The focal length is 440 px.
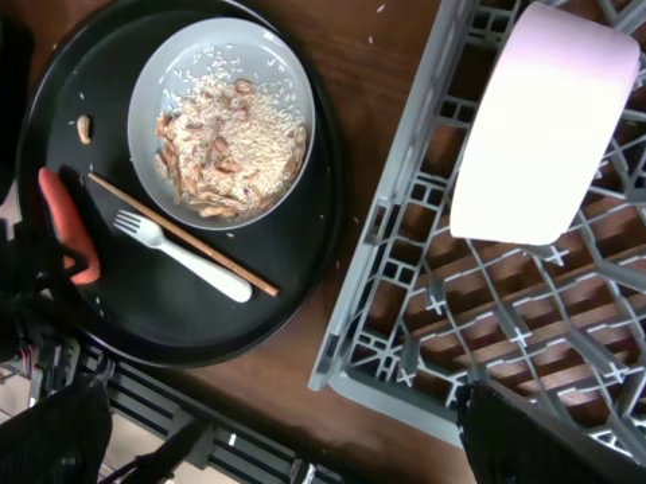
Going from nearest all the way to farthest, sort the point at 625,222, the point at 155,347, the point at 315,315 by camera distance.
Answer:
1. the point at 625,222
2. the point at 315,315
3. the point at 155,347

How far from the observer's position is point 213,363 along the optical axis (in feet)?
1.34

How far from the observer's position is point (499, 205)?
202mm

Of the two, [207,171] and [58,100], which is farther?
[58,100]

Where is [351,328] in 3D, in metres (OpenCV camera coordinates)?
(0.024, 0.074, 0.376)

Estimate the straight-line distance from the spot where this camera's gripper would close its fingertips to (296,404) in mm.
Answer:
338

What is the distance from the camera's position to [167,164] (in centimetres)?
41.3

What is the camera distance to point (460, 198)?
203 millimetres

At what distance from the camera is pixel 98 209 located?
44.7 cm

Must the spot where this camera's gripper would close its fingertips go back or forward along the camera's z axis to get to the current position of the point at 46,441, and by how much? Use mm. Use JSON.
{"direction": "back", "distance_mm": 28}

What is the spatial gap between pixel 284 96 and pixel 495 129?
9.46 inches

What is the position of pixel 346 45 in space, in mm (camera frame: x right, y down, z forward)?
(19, -169, 376)

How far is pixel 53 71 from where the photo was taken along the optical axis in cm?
43.2

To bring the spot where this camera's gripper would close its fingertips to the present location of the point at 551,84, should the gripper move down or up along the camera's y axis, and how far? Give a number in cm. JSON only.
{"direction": "up", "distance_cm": 9.8}

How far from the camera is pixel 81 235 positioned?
0.44m

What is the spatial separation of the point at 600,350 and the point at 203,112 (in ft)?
1.18

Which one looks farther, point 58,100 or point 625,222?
point 58,100

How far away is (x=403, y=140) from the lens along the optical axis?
0.27 m

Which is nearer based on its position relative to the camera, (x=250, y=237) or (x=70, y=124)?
(x=250, y=237)

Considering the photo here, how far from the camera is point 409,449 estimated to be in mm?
389

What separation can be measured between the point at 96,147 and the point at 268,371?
0.962 feet

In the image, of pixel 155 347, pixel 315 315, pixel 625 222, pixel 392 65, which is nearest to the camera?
pixel 625 222

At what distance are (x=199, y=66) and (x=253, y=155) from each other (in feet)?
0.34

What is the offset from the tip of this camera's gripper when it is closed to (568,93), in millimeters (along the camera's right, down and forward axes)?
(105, -94, 86)

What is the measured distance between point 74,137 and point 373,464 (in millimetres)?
445

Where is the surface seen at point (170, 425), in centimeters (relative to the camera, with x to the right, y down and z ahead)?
(-15.3, 18.4, 42.3)

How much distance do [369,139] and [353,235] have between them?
3.31 inches
